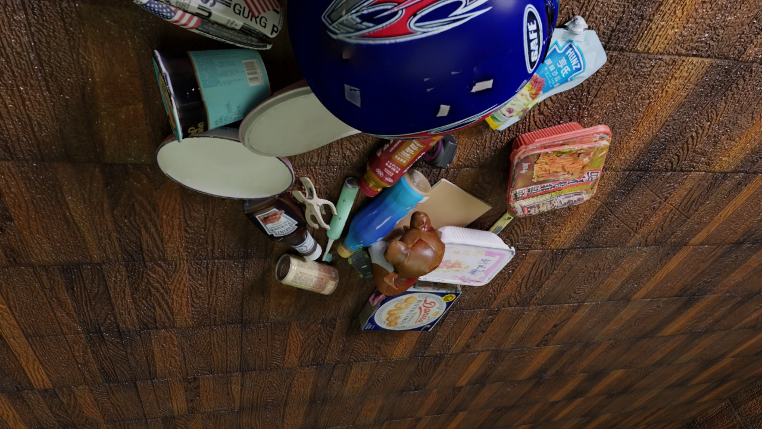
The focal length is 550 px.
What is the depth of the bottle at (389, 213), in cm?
96.2
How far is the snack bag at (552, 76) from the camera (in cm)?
79.7
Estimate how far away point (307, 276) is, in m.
1.034
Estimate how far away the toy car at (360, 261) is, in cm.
108.4
